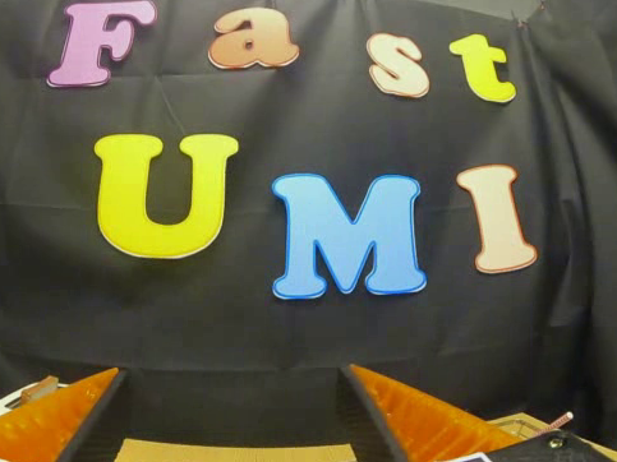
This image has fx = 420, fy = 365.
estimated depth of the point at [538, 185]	99.6 cm
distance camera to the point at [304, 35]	100.7 cm
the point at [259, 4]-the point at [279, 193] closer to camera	The point at [279, 193]
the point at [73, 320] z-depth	74.0 cm
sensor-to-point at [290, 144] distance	91.8 cm
